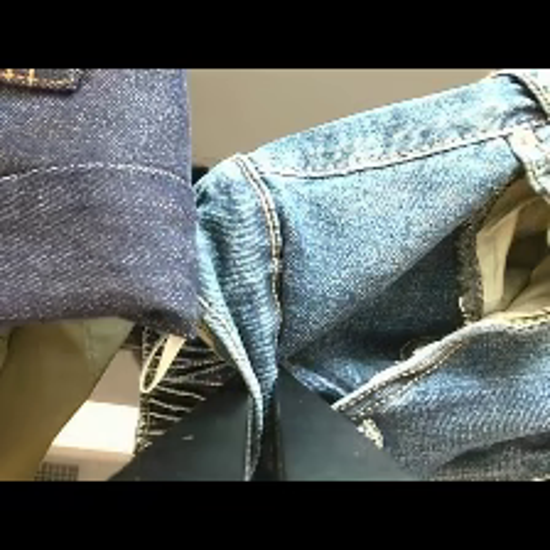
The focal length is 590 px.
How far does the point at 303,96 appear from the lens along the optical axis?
23.9cm

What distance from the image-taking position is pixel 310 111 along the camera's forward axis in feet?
0.785

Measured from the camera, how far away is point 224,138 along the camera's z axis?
237 millimetres

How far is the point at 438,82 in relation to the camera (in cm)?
24.5

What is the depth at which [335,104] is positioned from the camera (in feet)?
0.787

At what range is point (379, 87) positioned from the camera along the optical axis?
24.2 cm

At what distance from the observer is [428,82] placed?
0.244 metres

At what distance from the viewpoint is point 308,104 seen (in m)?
0.239
